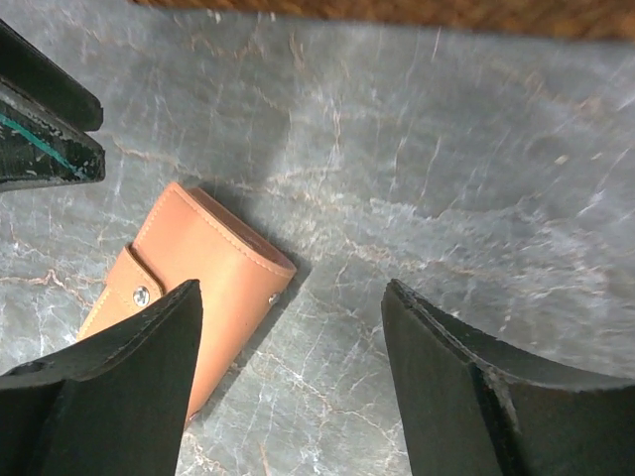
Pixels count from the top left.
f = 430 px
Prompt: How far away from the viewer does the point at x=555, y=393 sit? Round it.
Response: 5 cm.

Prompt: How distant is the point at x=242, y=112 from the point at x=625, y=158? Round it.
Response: 16 cm.

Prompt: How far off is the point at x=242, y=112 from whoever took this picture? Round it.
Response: 21 cm.

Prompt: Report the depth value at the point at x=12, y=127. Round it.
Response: 12 cm.

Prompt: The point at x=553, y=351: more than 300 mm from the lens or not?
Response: No.

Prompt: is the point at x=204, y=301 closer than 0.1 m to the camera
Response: No.

